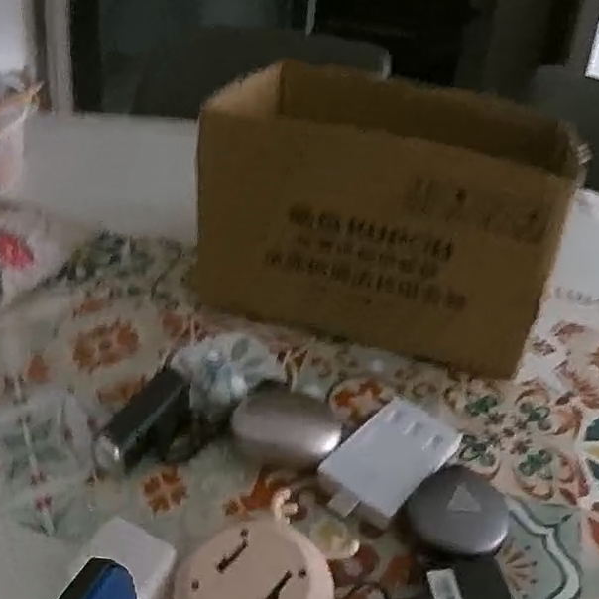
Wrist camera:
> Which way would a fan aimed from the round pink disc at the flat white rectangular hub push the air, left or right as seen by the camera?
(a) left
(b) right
b
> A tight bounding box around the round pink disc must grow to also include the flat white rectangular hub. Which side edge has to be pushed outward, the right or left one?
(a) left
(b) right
b
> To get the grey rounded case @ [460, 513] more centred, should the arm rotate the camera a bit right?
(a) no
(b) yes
b
